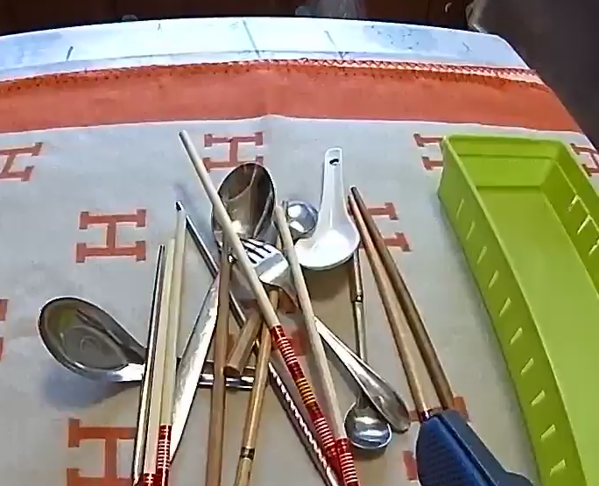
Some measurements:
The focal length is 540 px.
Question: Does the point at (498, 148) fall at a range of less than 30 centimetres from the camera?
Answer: Nope.

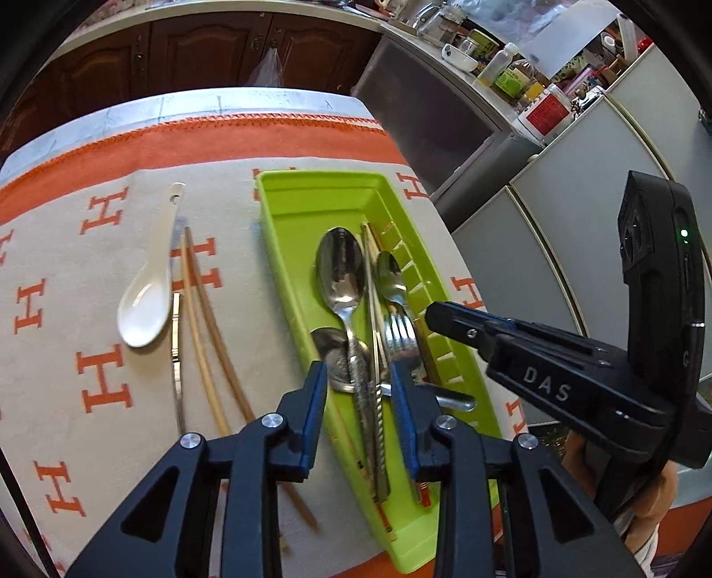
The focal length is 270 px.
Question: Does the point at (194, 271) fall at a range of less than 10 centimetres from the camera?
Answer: Nope.

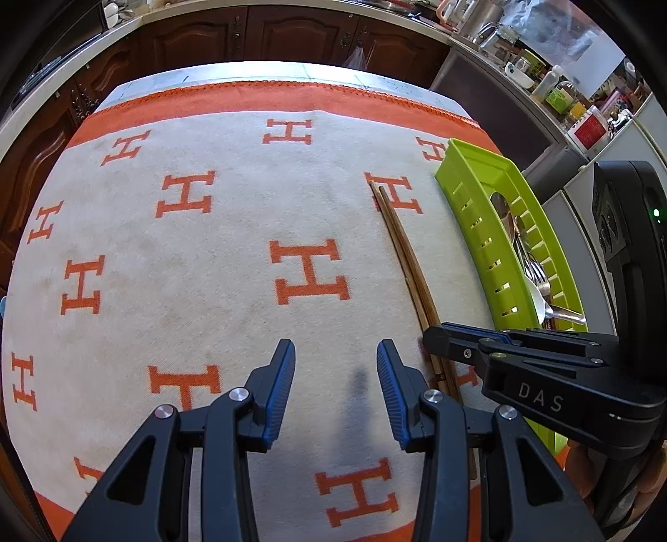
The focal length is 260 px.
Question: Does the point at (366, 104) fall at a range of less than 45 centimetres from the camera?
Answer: Yep.

